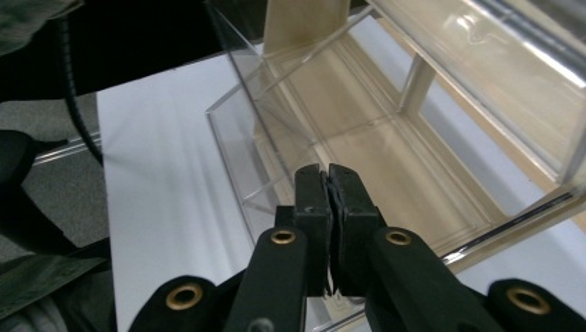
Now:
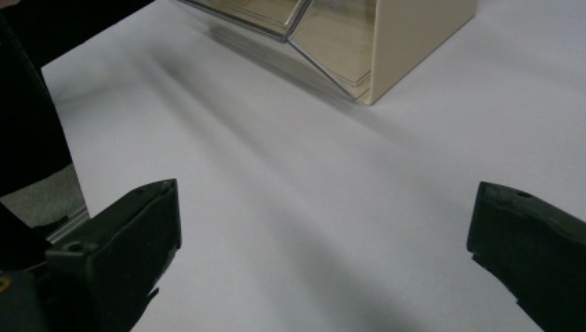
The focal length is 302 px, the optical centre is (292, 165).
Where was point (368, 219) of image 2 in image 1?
out of view
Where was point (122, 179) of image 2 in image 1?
[148, 291]
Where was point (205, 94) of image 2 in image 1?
[230, 232]
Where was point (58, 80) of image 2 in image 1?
[111, 120]
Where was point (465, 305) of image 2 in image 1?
out of view
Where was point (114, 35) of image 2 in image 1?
[170, 84]
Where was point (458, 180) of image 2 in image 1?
out of view
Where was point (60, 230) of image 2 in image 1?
[58, 150]
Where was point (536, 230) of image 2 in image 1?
on the gripper
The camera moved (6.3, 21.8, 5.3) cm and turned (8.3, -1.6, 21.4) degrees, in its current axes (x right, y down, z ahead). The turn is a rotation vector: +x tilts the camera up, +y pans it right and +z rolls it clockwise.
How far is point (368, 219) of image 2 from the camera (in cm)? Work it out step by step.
Match in image 1: out of view, so can't triangulate
Estimated depth ~ 16.8 cm
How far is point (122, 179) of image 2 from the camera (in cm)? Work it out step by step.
Match in image 1: (148, 291)
Lens distortion: small
Without the rotation = (148, 291) rotated by (-8.3, 1.6, -21.4) degrees = (214, 391)
Parallax in y = 391 - 179 = 212 px
Pixels from centre = 391 - 165 = 226 px
Depth = (focal length * move down - pixels from centre * move ahead) / parallax = (302 * 21.8 - 226 * 5.3) / 212 = (6583.6 - 1197.8) / 212 = 5385.8 / 212 = 25.4 cm
